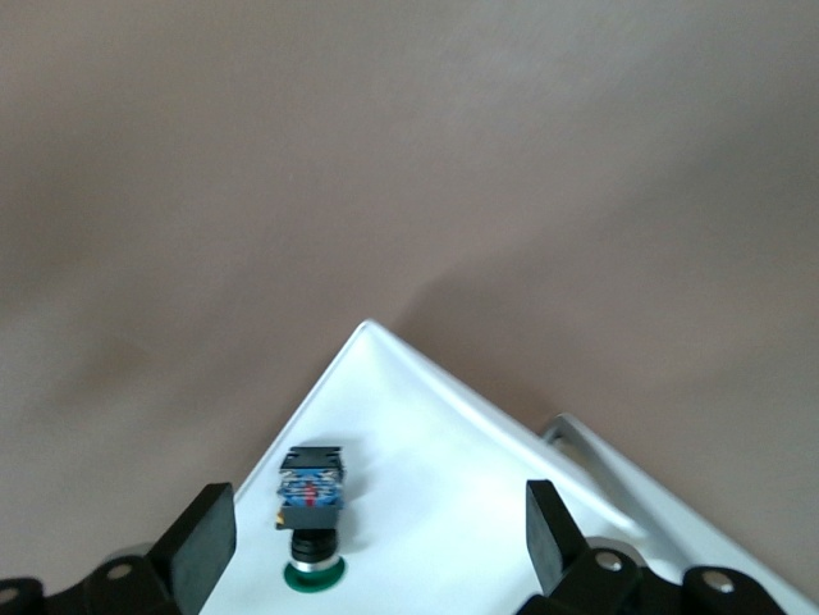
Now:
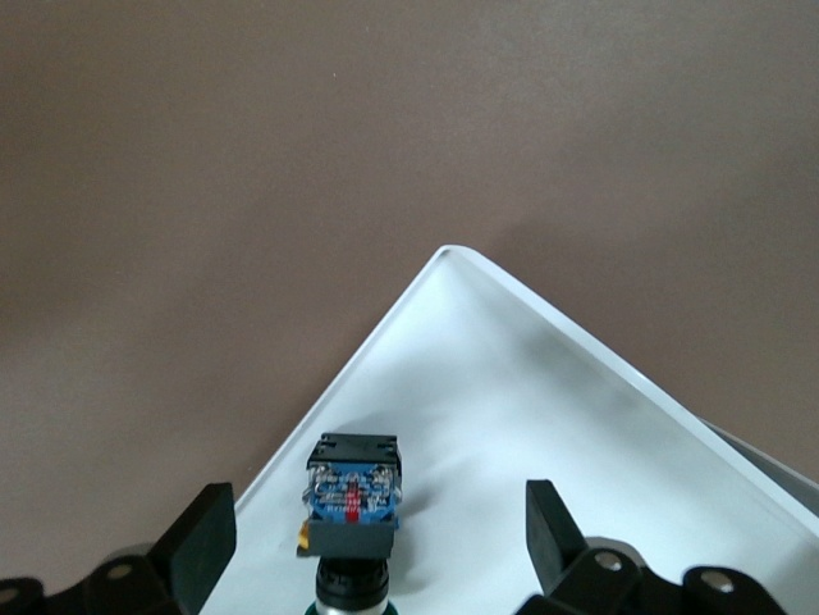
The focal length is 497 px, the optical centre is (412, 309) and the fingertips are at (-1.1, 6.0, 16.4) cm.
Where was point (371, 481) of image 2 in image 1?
[321, 480]
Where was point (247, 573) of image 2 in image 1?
[244, 542]
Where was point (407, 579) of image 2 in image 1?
[355, 542]
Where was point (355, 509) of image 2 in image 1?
[311, 498]
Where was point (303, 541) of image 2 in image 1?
[280, 519]
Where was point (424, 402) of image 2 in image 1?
[358, 423]
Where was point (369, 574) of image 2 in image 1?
[323, 538]
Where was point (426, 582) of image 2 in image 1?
[368, 543]
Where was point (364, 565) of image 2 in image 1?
[319, 533]
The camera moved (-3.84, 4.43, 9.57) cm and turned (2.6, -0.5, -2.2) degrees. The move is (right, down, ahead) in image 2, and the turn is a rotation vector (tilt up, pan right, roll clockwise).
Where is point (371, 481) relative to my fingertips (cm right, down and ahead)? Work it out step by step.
Match in image 1: (321, 480)
Lens distortion: small
Without the rotation = (321, 480) rotated by (-2.6, 0.5, 2.2) degrees = (317, 502)
Shift in x = 317 - 371 = -54 px
Pixels from centre = 317 - 412 = -95 px
Depth = (focal length × move right - pixels from centre × move ahead) / shift = (497 × (-3.84) - (-95) × 9.57) / (-54) = (-1908.48 - (-909.15)) / (-54) = -999.33 / (-54) = 18.5 cm
Right of the camera = (x - centre x) × depth / focal length = (371 - 412) × 18.5 / 497 = -1.5 cm
Down from the camera = (y - centre y) × depth / focal length = (481 - 309) × 18.5 / 497 = 6.4 cm
Offset = (right, down, depth) - fingertips = (-1.5, 6.4, 18.5) - (-1.1, 6.0, 16.4) = (-0.4, 0.4, 2.1) cm
Between the fingers? no
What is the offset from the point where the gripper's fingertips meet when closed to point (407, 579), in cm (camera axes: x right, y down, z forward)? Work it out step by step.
Match in image 1: (355, 542)
Lens distortion: small
Without the rotation = (355, 542) rotated by (-2.6, 0.5, 2.2) degrees = (349, 568)
Shift in x = 349 - 407 = -58 px
Pixels from centre = 349 - 412 = -63 px
Depth = (focal length × move right - pixels from centre × move ahead) / shift = (497 × (-3.84) - (-63) × 9.57) / (-58) = (-1908.48 - (-602.91)) / (-58) = -1305.57 / (-58) = 22.5 cm
Right of the camera = (x - centre x) × depth / focal length = (407 - 412) × 22.5 / 497 = -0.2 cm
Down from the camera = (y - centre y) × depth / focal length = (579 - 309) × 22.5 / 497 = 12.2 cm
Offset = (right, down, depth) - fingertips = (-0.2, 12.2, 22.5) - (-1.1, 6.0, 16.4) = (0.9, 6.2, 6.1) cm
Between the fingers? no
